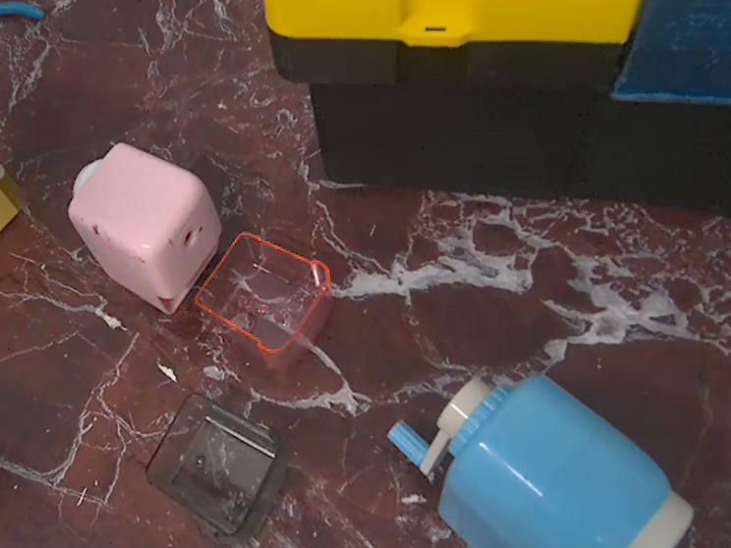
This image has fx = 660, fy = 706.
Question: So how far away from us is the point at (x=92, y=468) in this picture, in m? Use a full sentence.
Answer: From where the picture was taken, the point at (x=92, y=468) is about 0.345 m away.

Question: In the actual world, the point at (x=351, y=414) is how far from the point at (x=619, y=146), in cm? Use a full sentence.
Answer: The 3D distance between the point at (x=351, y=414) and the point at (x=619, y=146) comes to 17.7 cm.

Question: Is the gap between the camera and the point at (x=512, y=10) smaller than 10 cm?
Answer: Nope

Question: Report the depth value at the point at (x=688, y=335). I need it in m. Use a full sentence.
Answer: The depth of the point at (x=688, y=335) is 0.380 m.

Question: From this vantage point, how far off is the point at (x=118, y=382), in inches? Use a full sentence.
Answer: In camera coordinates, the point at (x=118, y=382) has a depth of 14.5 in.

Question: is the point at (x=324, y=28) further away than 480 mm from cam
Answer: Nope

